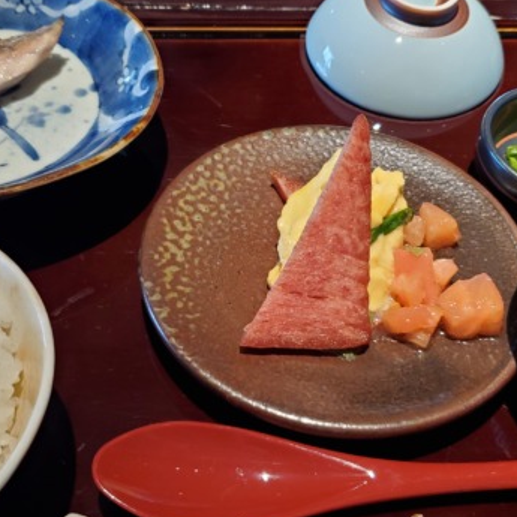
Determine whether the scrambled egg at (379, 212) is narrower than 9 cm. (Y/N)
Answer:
Y
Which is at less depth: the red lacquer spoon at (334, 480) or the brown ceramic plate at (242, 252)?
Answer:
The red lacquer spoon
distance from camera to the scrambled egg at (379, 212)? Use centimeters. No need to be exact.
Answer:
42 cm
